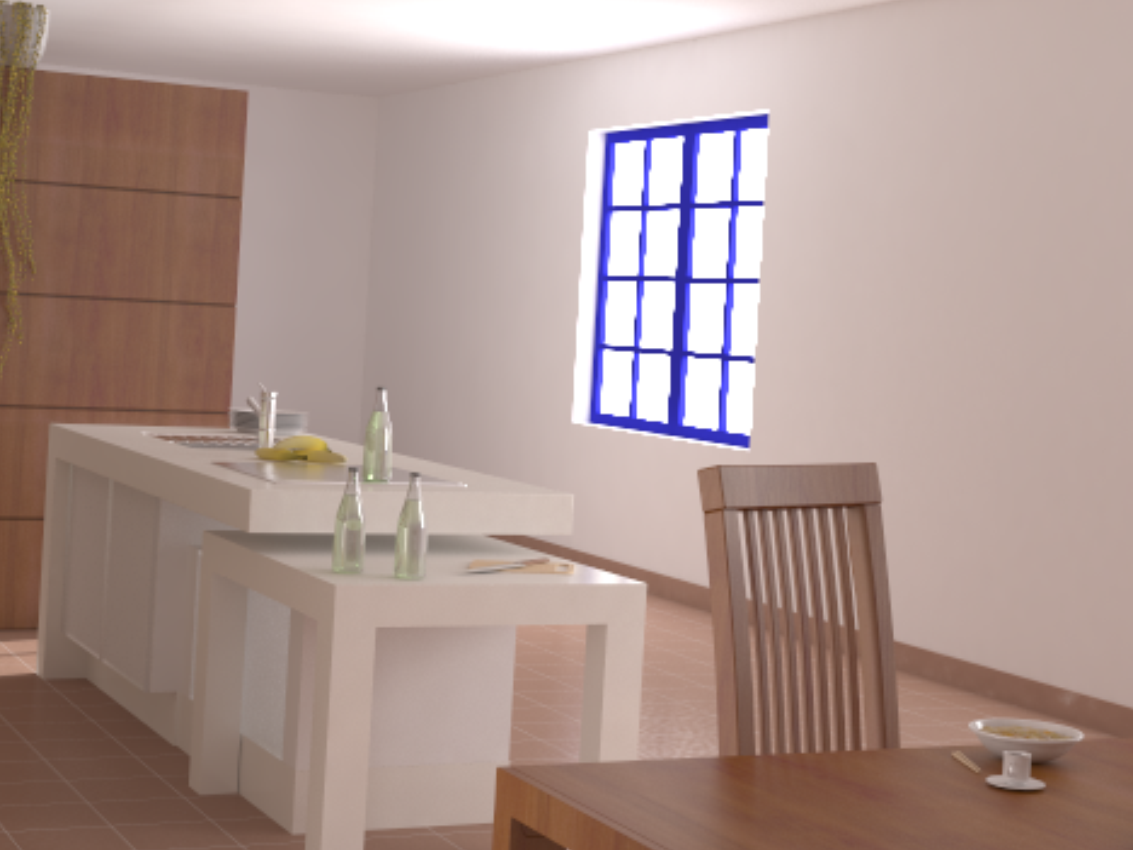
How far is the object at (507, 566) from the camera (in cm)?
493.4
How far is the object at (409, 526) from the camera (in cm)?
468.2
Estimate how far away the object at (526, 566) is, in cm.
498.0
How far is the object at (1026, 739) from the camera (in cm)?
257.3
